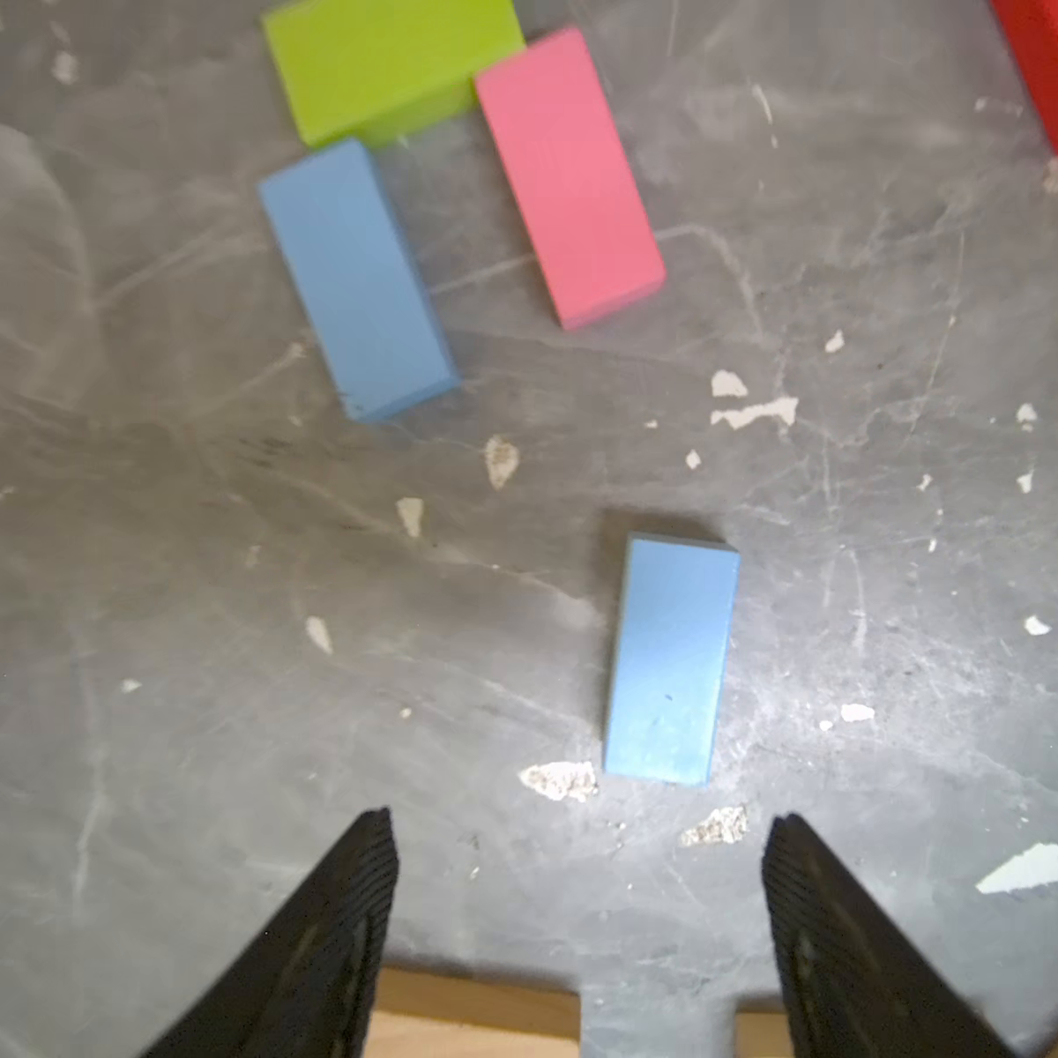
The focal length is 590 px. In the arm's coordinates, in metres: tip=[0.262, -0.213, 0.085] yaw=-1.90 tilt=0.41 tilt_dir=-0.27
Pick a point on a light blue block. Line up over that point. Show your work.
Light blue block: pixel (671, 659)
Going straight down, the gripper lands at: (575, 679)
Gap right in the picture: about 0.025 m
Gap up in the picture: about 0.011 m
Picture right, in the arm's axes = (cos(yaw), sin(yaw)) = (cos(-1.90), sin(-1.90)) = (-0.323, -0.946)
Picture up, in the arm's axes = (-sin(yaw), cos(yaw)) = (0.946, -0.323)
Move = gap right * picture right + gap up * picture up = 0.025 * (-0.323, -0.946) + 0.011 * (0.946, -0.323) = (0.002, -0.027) m
Target = tip + move = (0.262, -0.213) + (0.002, -0.027) = (0.264, -0.240) m
Length of the move = sqrt(0.002^2 + (-0.027)^2) = 0.027 m
Lined up already (within 0.02 m)? 0.027 >= 0.02, so no
